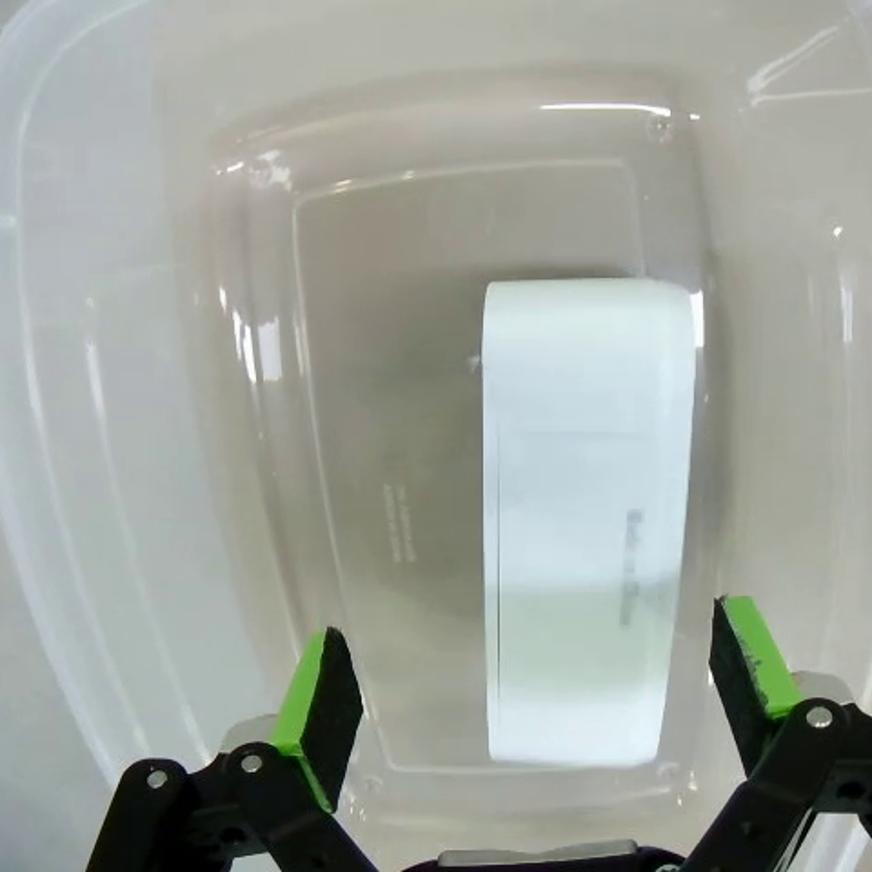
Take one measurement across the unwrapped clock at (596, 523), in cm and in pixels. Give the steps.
Actual span ≈ 4.6 cm
Opposite edges: (484, 523), (685, 523)
Span in the image = 685 - 484 = 201 px
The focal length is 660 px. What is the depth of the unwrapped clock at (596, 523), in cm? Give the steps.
Depth = focal length * actual span / span in the image = 660 * 4.6 / 201 = 15.1 cm
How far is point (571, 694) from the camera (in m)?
0.161
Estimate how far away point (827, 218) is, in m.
0.191
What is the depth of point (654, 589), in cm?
15.1
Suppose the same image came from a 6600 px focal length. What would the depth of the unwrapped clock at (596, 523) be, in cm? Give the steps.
Depth = focal length * actual span / span in the image = 6600 * 4.6 / 201 = 151.0 cm
